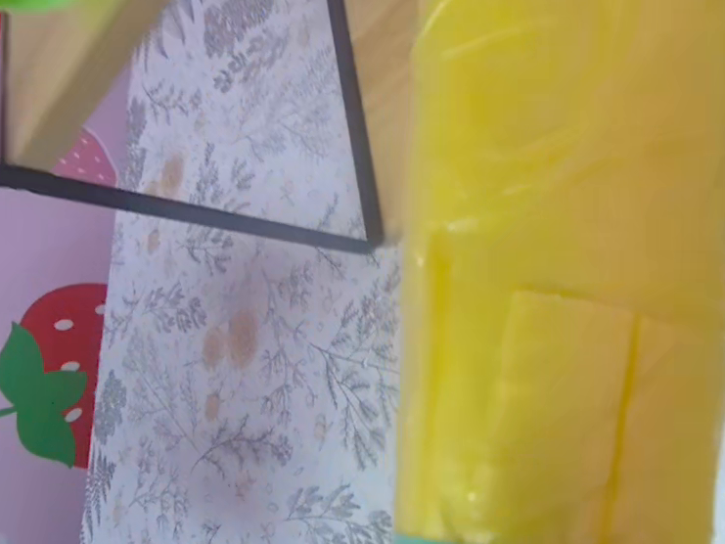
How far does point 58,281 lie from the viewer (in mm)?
733

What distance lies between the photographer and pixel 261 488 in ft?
1.479

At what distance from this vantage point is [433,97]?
0.095 meters

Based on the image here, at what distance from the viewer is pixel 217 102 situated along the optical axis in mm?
567

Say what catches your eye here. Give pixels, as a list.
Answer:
- held yellow roll (575, 174)

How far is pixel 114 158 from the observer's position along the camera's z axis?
0.763m

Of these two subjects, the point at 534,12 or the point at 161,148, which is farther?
the point at 161,148

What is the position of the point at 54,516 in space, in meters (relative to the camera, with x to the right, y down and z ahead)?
(-0.274, 0.214, 0.719)

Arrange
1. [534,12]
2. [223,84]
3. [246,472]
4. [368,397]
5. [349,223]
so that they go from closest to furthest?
[534,12] < [368,397] < [349,223] < [246,472] < [223,84]

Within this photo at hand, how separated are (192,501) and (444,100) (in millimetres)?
477

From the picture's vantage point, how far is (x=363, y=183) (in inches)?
15.16

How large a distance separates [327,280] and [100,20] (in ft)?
0.760

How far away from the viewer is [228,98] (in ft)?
1.814

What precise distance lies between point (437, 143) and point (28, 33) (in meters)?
0.216

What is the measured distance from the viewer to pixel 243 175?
52.1 cm

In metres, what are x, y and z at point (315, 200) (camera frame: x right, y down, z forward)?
(-0.025, -0.043, 0.443)

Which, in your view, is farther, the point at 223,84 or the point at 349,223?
the point at 223,84

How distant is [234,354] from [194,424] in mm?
67
